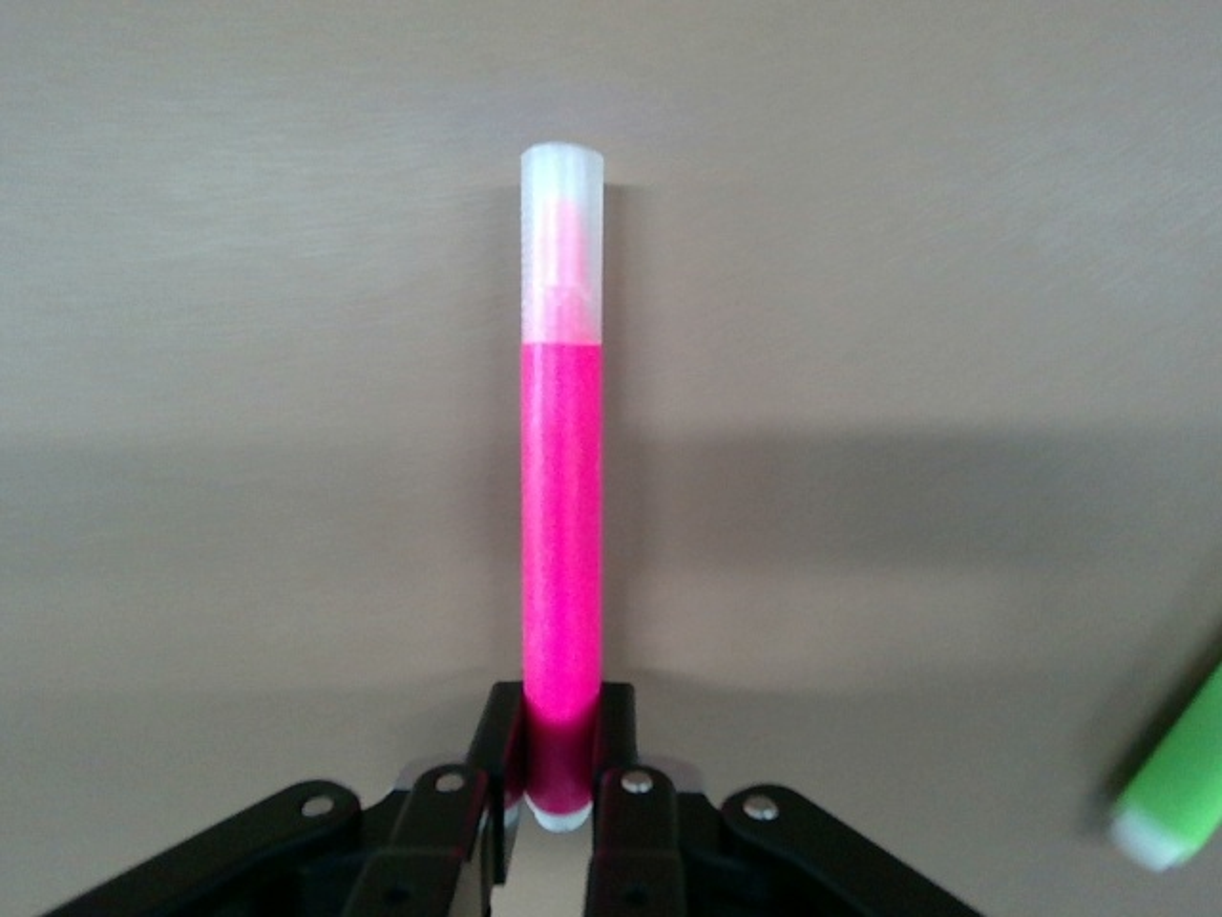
If the robot picked up the green pen near column 1169, row 810, it would carry it to the pink pen near column 562, row 172 by moving it to the left in the frame.
The way the pink pen near column 562, row 172 must go, vertically in the frame, to land at the green pen near column 1169, row 810 is down.
